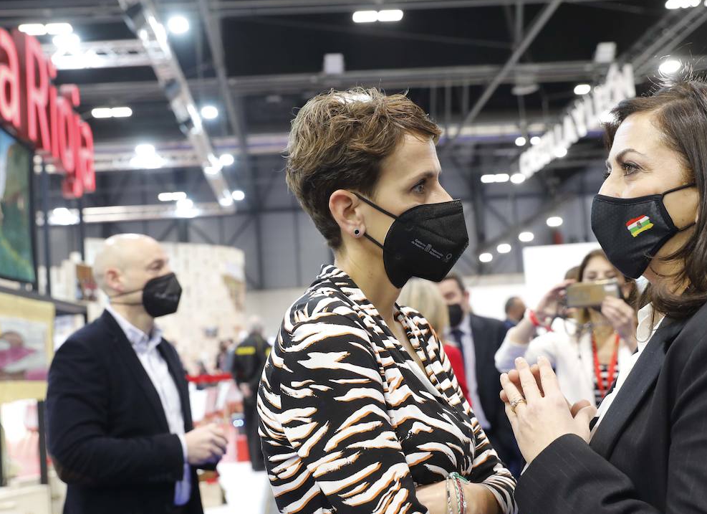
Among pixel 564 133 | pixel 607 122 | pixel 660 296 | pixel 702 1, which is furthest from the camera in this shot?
pixel 564 133

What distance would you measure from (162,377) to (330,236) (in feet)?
5.46

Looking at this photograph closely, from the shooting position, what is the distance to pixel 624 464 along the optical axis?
117 centimetres

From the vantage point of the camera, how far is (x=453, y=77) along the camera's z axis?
1394cm

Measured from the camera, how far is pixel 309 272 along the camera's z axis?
26.3 metres

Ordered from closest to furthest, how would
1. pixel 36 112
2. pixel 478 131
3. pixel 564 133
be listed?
1. pixel 36 112
2. pixel 564 133
3. pixel 478 131

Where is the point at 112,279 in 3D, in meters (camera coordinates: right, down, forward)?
(-0.89, 0.09, 3.18)

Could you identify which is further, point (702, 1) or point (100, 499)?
point (702, 1)

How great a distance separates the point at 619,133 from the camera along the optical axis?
1.36 meters

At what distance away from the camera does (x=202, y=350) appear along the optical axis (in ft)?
55.7

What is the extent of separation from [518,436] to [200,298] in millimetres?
15794

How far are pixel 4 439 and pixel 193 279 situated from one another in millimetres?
9944

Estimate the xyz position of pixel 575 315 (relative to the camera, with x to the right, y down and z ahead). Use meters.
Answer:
(1.05, 0.27, 3.91)

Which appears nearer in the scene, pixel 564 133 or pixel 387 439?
pixel 387 439

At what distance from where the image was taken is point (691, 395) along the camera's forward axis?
1067mm

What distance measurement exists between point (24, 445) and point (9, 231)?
2652 millimetres

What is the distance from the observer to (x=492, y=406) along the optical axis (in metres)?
4.51

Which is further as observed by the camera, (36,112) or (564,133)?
(564,133)

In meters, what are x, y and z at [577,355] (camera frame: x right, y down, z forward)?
(1.05, 0.46, 3.88)

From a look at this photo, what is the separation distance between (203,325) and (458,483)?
1590cm

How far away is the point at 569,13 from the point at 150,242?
38.9 ft

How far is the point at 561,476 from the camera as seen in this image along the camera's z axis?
1172 millimetres

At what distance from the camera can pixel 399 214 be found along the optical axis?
1575 millimetres
